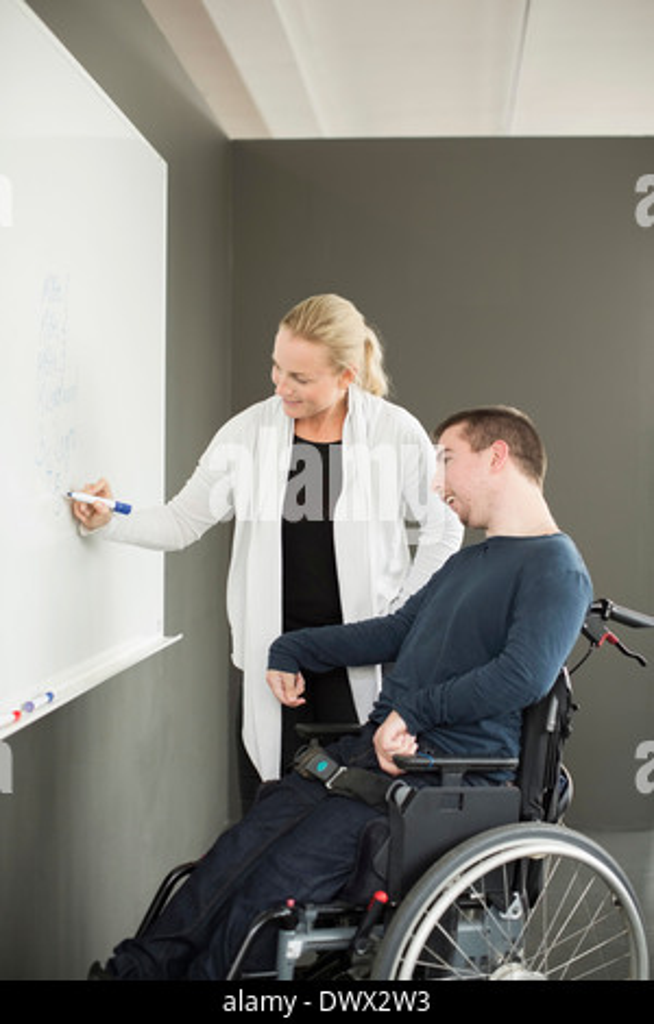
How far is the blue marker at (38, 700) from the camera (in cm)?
204.9
